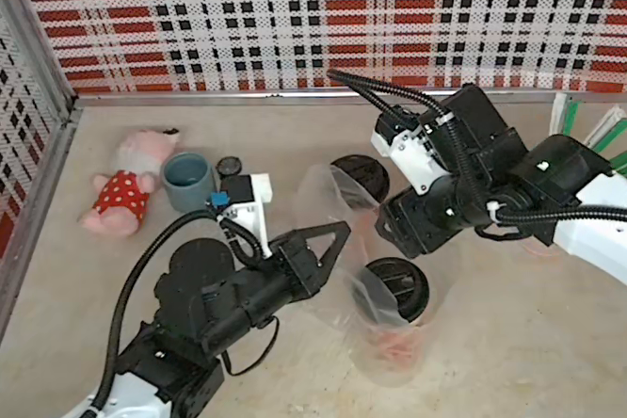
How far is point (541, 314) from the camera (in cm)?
96.4
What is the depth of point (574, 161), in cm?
56.3
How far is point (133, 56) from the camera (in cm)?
121.9
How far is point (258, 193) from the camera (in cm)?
71.9
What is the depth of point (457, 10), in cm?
116.4
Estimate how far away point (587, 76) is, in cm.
126.3
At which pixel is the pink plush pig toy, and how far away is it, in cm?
(120, 205), 100.9 cm
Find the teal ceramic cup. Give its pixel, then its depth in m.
(184, 171), 1.057 m
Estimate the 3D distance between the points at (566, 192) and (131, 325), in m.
0.42
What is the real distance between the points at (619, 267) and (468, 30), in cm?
74.5
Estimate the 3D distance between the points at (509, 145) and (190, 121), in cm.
74.4
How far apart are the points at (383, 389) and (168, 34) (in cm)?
69.1
